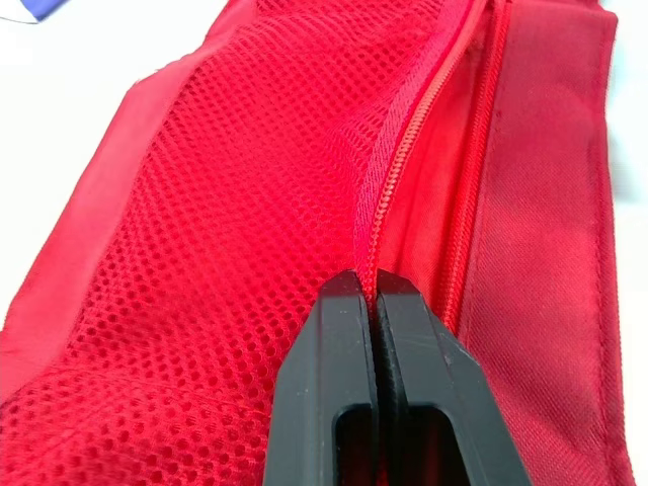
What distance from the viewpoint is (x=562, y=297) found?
0.103 metres

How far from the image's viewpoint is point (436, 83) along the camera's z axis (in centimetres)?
10.9

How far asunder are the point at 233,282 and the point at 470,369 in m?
0.073

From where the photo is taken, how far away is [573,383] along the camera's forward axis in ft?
0.302

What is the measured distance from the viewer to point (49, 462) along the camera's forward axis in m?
0.093

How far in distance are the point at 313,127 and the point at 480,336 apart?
0.286 ft

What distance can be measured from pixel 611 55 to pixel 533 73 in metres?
0.026

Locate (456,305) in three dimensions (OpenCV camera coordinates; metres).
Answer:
(0.032, 0.015, 0.101)

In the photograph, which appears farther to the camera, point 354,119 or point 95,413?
point 354,119

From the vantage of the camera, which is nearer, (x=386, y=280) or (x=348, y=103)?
(x=386, y=280)

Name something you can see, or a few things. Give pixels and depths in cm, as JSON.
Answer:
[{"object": "open zipper", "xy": [425, 111], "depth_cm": 10.0}]

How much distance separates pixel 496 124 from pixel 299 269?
81 mm

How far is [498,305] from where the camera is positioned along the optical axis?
10.2 centimetres

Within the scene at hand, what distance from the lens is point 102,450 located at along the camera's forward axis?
0.092m

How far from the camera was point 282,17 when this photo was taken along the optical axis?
161mm

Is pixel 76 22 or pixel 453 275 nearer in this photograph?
pixel 453 275

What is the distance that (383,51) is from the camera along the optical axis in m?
0.141

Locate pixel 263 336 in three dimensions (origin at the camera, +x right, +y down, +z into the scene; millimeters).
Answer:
(-16, 23, 105)
